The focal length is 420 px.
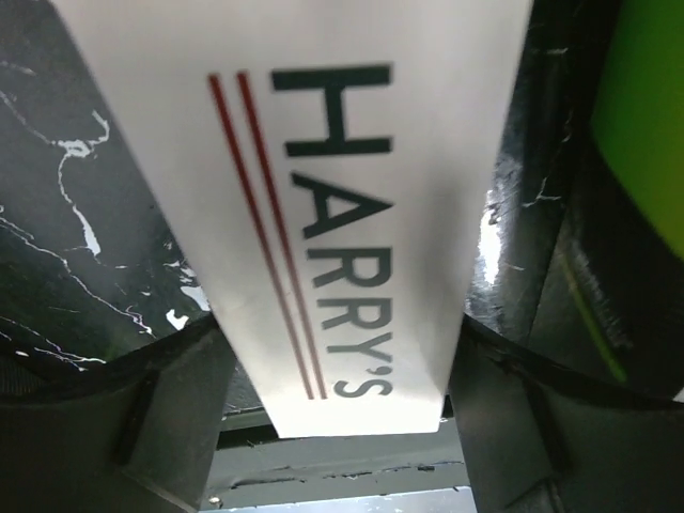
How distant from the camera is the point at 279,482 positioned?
292mm

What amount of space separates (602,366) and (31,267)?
0.546 feet

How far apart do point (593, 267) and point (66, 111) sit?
4.96 inches

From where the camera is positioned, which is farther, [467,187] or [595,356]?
[595,356]

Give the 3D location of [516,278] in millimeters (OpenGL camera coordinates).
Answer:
(57, -6, -136)

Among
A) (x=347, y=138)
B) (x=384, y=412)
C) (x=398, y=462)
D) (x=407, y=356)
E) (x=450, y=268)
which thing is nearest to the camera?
(x=347, y=138)

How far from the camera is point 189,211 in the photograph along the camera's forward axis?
73 millimetres

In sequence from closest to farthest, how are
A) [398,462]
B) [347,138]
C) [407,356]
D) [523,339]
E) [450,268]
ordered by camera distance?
[347,138]
[450,268]
[407,356]
[523,339]
[398,462]

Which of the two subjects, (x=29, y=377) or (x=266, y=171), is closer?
(x=266, y=171)

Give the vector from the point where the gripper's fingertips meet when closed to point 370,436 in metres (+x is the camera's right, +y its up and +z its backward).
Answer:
(0.017, -0.080, -0.085)

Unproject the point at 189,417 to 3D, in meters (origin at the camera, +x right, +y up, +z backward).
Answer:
(-0.038, -0.039, -0.102)

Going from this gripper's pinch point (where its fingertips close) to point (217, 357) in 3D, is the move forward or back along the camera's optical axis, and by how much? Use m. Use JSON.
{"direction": "back", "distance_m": 0.027}

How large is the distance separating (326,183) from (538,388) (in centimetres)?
5.4

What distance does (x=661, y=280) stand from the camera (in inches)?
2.75

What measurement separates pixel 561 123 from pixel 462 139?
1.90 inches

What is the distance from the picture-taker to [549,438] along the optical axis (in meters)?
0.07

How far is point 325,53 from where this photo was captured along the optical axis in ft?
0.17

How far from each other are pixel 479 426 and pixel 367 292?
4.8 cm

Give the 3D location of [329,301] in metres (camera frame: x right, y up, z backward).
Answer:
(-0.003, -0.009, -0.091)

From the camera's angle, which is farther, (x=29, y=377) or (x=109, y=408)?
(x=29, y=377)

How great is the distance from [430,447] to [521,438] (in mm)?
178

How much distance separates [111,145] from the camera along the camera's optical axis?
100 mm

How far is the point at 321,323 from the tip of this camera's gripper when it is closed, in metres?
0.05

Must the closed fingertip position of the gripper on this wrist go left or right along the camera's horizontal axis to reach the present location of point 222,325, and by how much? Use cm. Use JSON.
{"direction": "left", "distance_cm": 2.7}

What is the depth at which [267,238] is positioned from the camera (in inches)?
3.05

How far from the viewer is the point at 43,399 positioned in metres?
0.06

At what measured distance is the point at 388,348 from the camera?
0.10 meters
